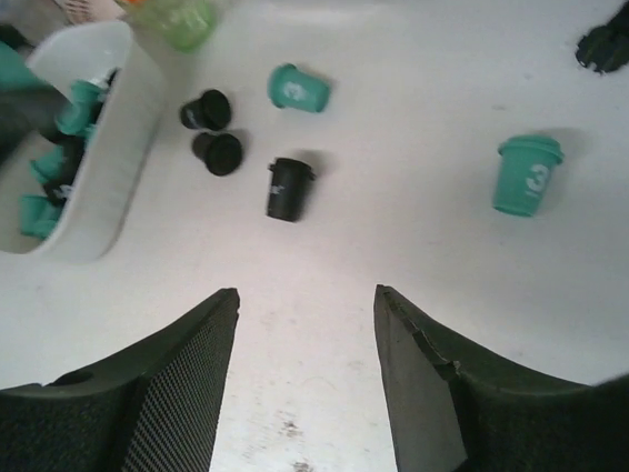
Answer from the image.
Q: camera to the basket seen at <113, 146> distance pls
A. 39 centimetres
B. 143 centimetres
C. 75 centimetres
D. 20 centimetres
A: A.
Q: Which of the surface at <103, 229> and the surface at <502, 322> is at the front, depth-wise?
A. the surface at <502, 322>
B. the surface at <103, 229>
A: A.
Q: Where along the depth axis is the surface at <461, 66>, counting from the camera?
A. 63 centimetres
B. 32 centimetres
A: B.
